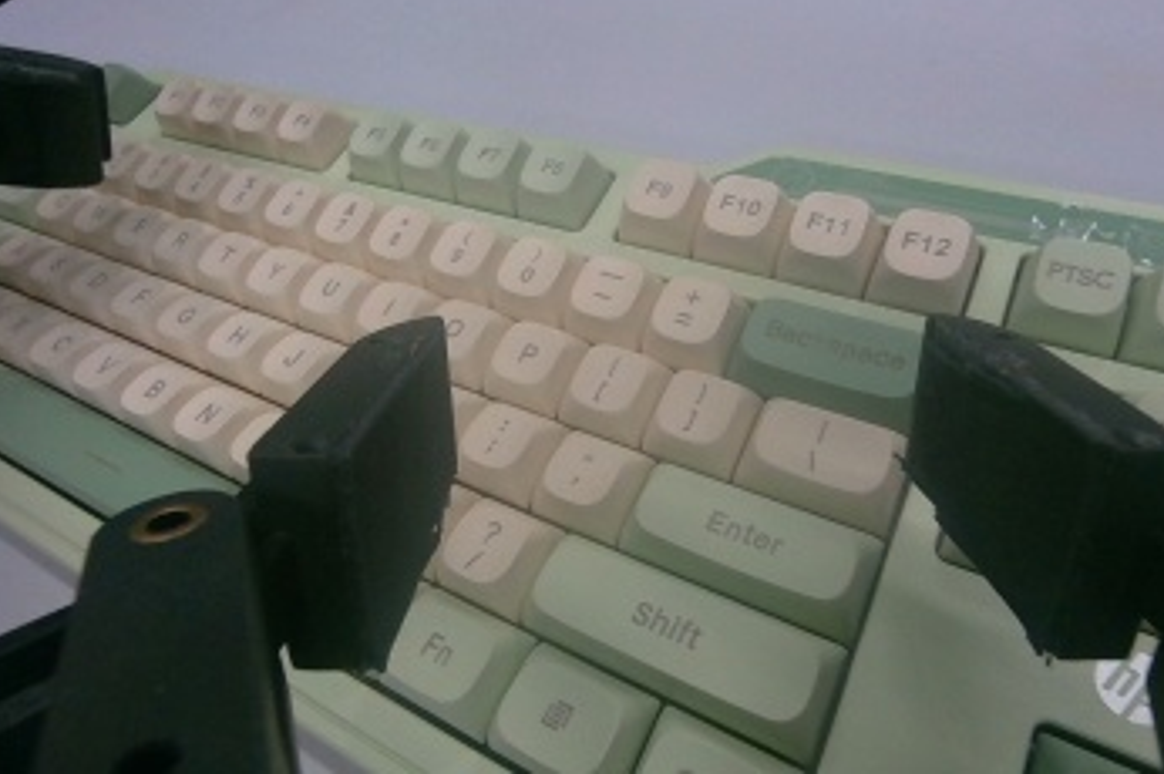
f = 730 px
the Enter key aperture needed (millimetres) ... 16
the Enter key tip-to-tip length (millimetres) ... 39
